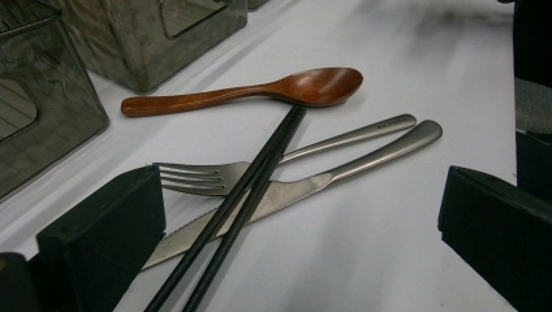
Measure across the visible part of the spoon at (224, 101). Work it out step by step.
True size ≈ 17.9 cm
Edge pixels: (126, 115), (360, 82)
Size in pixels = √((360 - 126)² + (115 - 82)²) = 236 px
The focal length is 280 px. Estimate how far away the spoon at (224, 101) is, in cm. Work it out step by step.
Distance = focal length × true size / size in pixels = 280 × 17.9 / 236 = 21.2 cm
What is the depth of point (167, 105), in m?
0.209
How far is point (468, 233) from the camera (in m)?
0.073
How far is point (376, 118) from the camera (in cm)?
22.3
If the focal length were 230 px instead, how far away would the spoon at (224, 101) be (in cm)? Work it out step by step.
Distance = focal length × true size / size in pixels = 230 × 17.9 / 236 = 17.4 cm
